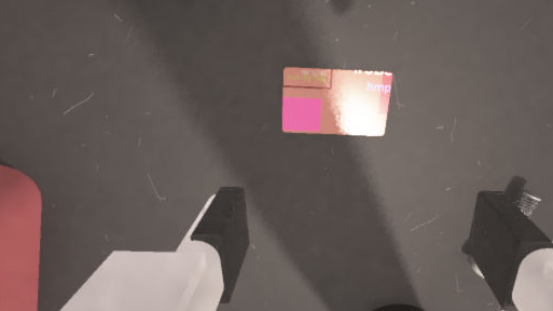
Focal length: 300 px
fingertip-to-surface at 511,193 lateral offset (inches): right by 6.4
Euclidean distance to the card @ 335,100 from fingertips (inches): 6.0
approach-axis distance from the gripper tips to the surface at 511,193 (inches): 6.6
